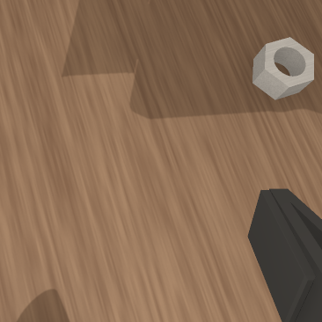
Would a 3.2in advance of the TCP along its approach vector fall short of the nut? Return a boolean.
True
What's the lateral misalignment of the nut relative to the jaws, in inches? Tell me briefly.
The side offset from the fingertips to the nut works out to 5.1in right.
